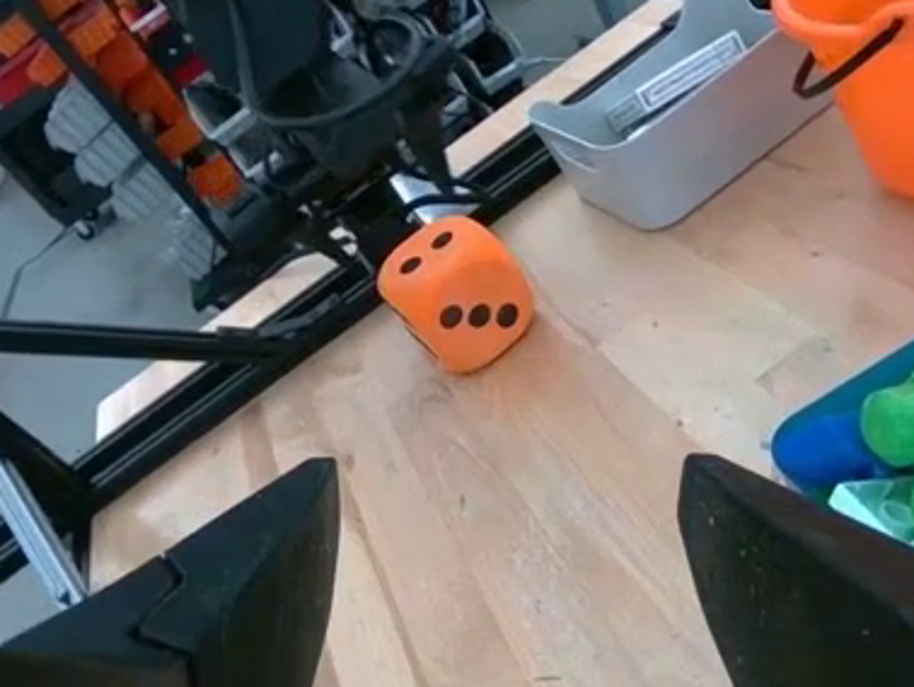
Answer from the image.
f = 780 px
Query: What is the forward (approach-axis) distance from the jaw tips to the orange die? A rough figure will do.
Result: 40 cm.
